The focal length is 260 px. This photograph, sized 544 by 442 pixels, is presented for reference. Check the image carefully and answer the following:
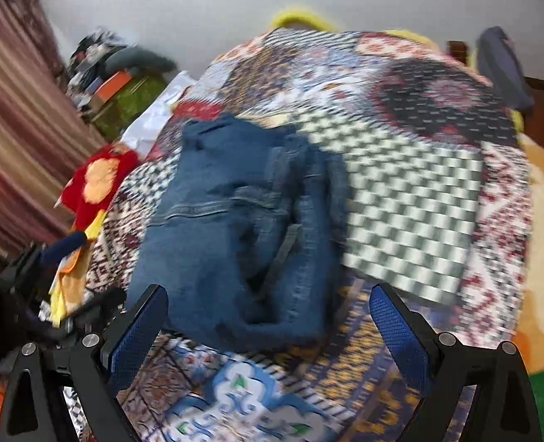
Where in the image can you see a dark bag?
(503, 65)

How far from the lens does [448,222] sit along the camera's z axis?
0.215 metres

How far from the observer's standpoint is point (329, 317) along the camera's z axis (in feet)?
0.742

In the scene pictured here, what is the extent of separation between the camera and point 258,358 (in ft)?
0.722

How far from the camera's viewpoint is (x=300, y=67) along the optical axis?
0.489m

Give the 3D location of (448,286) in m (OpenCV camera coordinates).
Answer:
(0.163, 0.062, 0.191)

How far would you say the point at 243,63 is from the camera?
57.0 centimetres

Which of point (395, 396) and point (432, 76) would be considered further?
point (432, 76)

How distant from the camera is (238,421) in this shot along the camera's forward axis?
6.82 inches

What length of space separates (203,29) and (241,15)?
0.267m

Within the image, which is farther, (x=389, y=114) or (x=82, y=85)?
(x=82, y=85)

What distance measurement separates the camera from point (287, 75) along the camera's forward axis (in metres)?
0.495

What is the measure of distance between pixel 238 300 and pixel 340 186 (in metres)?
0.157

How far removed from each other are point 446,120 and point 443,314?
0.845 feet

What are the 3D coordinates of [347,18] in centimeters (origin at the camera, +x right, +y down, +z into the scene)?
(39.9, -104.3, 97.6)

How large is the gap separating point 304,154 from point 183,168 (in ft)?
0.509

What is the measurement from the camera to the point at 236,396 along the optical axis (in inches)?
7.70

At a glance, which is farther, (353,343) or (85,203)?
(85,203)
